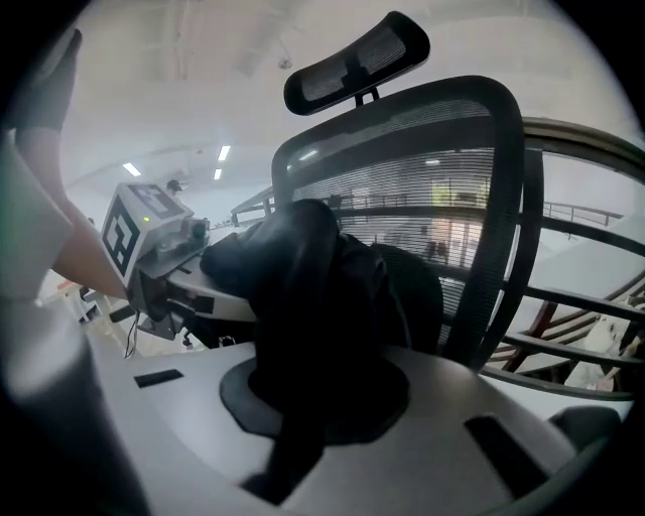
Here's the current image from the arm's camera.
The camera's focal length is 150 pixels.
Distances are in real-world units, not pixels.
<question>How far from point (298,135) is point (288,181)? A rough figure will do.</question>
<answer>Roughly 0.13 m.</answer>
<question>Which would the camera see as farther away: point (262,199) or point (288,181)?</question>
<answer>Point (262,199).</answer>
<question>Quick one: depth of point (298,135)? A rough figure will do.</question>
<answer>Roughly 0.35 m.</answer>
